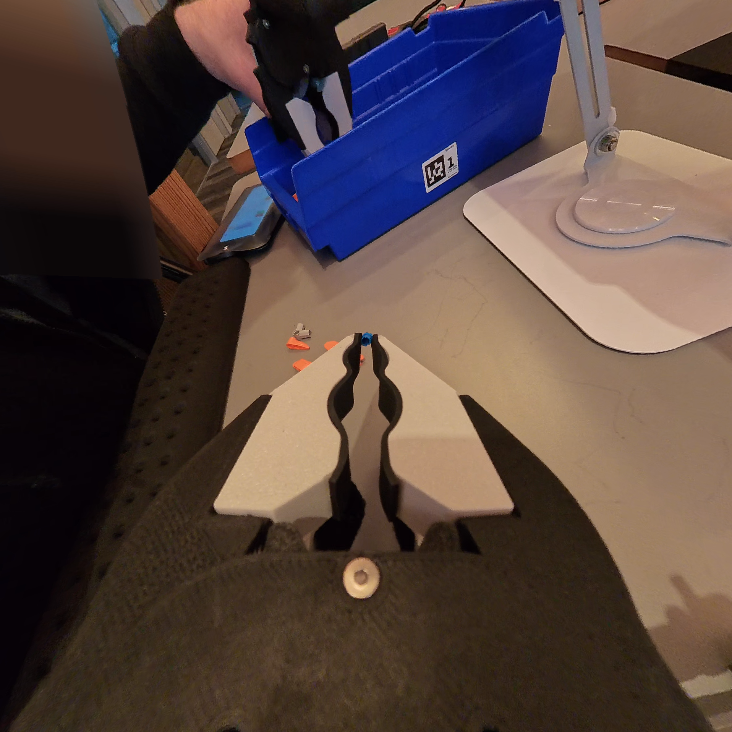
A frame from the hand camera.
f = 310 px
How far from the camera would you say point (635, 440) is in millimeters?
155 mm
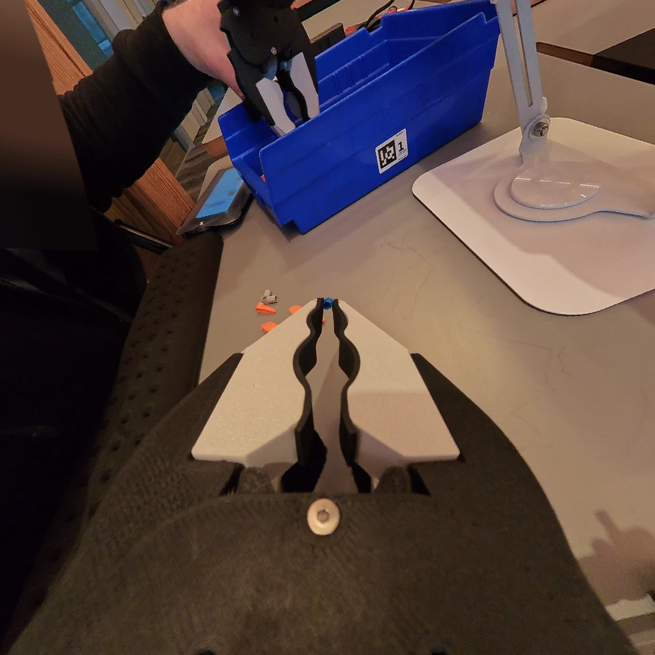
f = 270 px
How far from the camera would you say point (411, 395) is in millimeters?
79 mm
